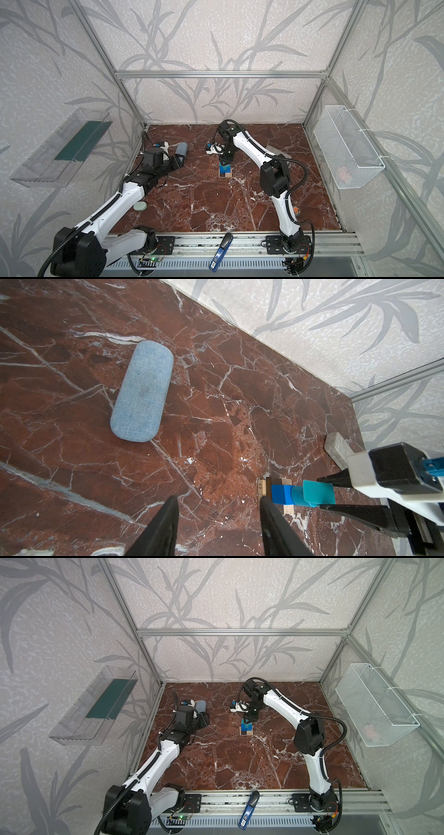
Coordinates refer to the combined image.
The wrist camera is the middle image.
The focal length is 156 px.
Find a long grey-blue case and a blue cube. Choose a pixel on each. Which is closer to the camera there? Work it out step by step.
Long grey-blue case: at (143, 391), depth ≈ 22.0 cm
Blue cube: at (281, 493), depth ≈ 27.3 cm
Depths: 22.0 < 27.3
Closer to the camera: long grey-blue case
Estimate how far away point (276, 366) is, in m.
0.484
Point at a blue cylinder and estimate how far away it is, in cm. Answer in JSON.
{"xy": [298, 496], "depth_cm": 26.0}
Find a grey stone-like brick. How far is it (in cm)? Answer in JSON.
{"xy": [337, 447], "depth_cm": 45.7}
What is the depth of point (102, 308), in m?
0.267
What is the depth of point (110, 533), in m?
0.188
